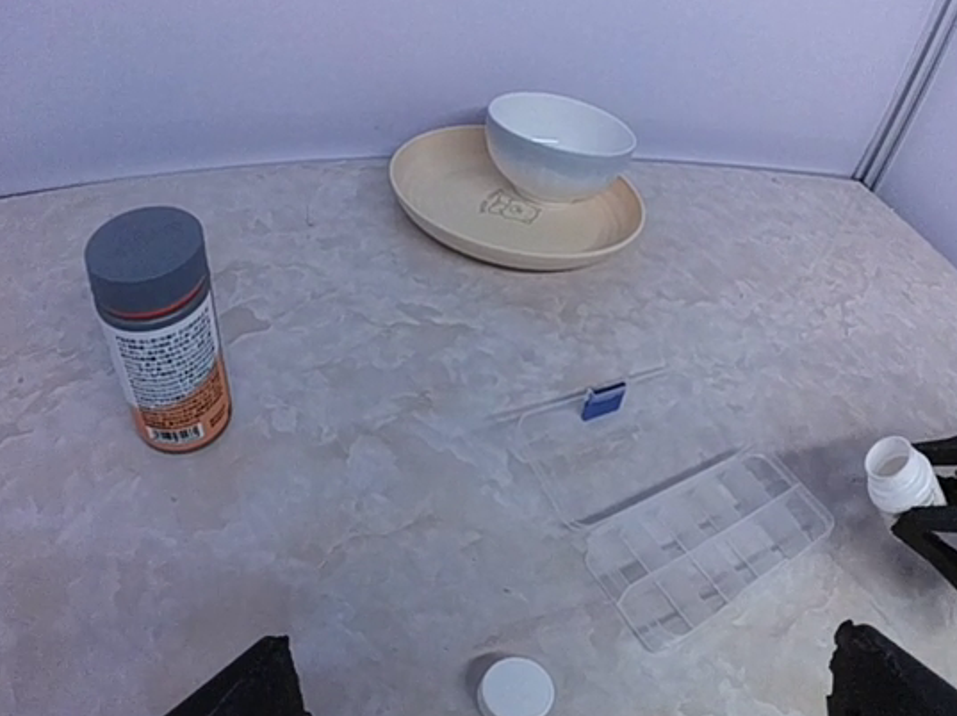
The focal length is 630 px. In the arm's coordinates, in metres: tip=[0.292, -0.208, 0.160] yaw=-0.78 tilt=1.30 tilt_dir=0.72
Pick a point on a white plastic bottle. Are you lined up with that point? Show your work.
White plastic bottle: at (902, 478)
Where the gripper would land if lowered straight down: below the image
Gap right in the image ≈ 0.175 m
Gap up in the image ≈ 0.114 m
Image right, in the arm's axes = (cos(yaw), sin(yaw)) = (cos(-0.78), sin(-0.78)) = (0.711, -0.703)
Image up, in the arm's axes = (-sin(yaw), cos(yaw)) = (0.703, 0.711)
Move = gap right * image right + gap up * image up = 0.175 * (0.711, -0.703) + 0.114 * (0.703, 0.711) = (0.205, -0.042) m
Target = tip + move = (0.292, -0.208) + (0.205, -0.042) = (0.497, -0.250) m
Distance to move = sqrt(0.205^2 + (-0.042)^2) = 0.209 m
Lined up (within 0.02 m)? 0.209 >= 0.02, so no
